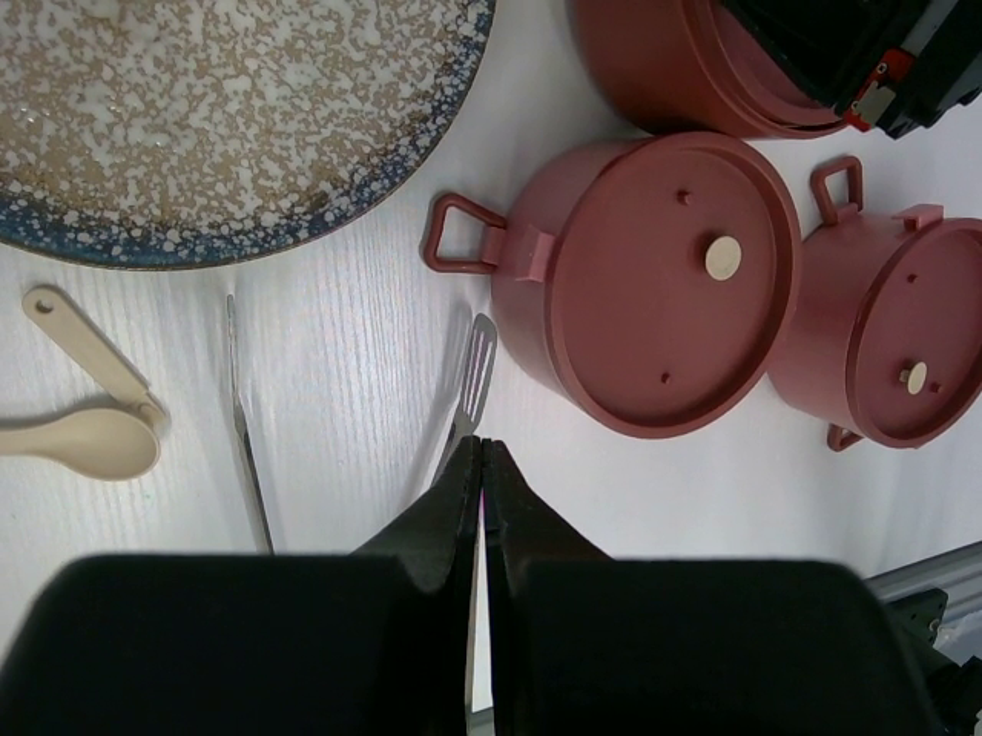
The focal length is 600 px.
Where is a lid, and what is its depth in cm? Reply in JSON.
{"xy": [672, 287], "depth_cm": 28.6}
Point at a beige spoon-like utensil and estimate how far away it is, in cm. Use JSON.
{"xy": [100, 443], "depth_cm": 26.0}
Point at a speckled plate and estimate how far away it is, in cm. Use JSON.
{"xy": [36, 229], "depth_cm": 22.1}
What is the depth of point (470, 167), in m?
0.294
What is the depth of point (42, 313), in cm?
24.1
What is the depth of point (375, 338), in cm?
30.1
